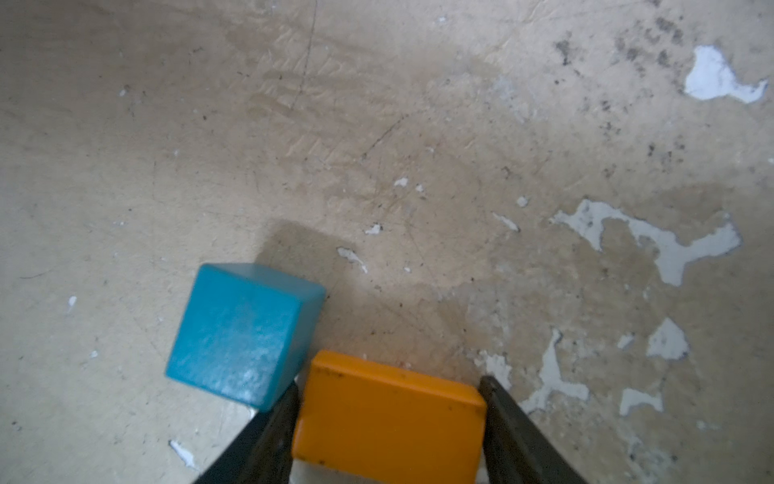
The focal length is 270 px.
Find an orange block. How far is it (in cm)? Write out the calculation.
Pixel: (388, 424)
Opposite edges: (302, 403), (481, 447)
Apparent size = sqrt((481 - 302)^2 + (447 - 403)^2) = 184 px
Real size: about 5.6 cm
Depth = focal length * real size / apparent size = 270 * 5.6 / 184 = 8.2 cm
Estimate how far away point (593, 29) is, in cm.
10.8
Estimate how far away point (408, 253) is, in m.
0.102
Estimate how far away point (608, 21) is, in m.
0.108
